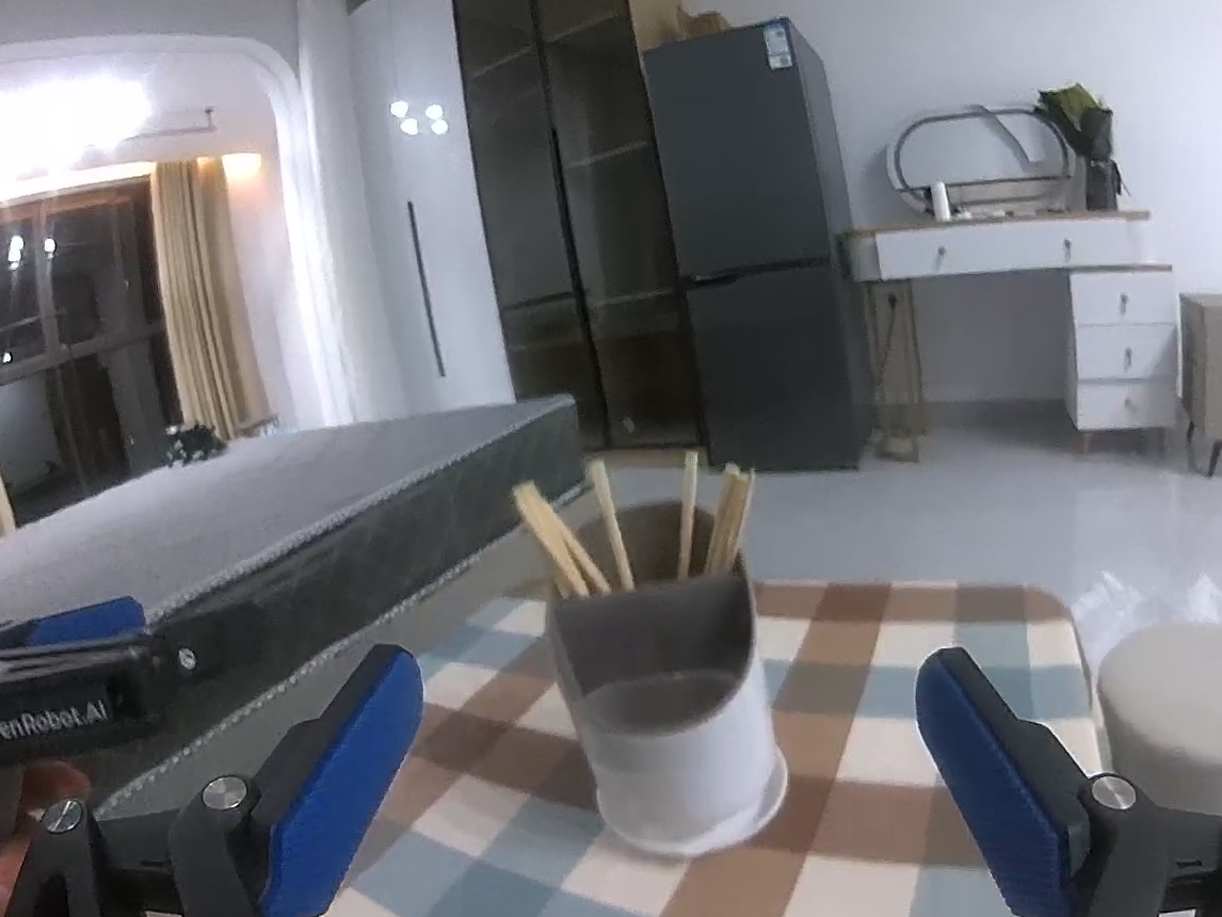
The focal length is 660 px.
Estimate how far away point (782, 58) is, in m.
1.634
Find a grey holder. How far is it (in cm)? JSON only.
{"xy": [658, 669], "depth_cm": 35.3}
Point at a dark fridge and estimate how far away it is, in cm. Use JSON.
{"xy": [748, 144], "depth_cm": 175.5}
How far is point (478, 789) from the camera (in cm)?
40.4
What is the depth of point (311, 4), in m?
2.145
